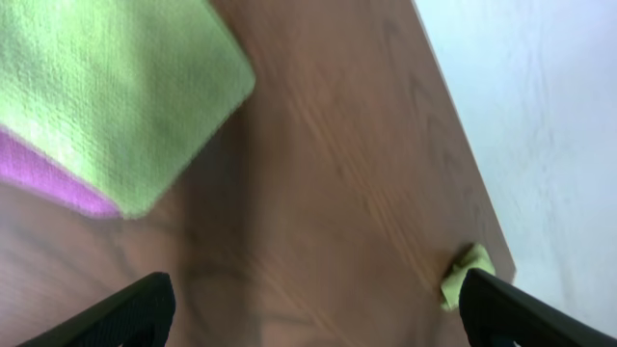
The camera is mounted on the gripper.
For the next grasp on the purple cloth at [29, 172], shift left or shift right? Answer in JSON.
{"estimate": "left"}
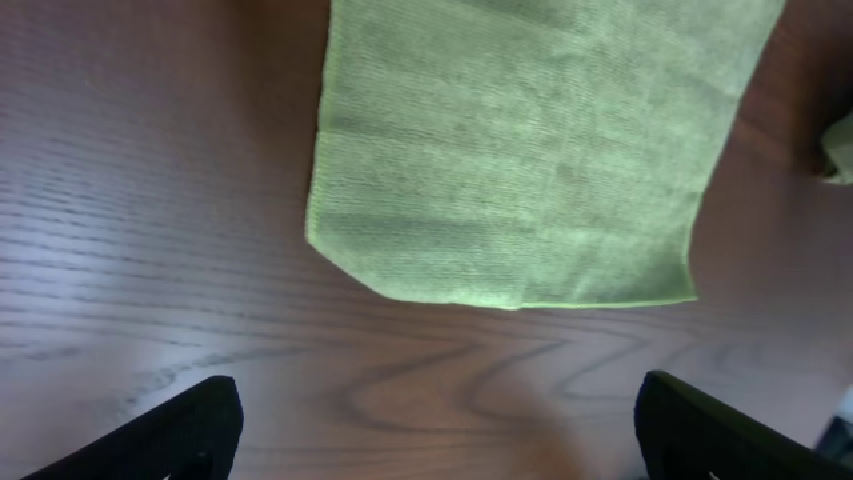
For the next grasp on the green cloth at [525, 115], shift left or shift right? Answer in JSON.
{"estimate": "right"}
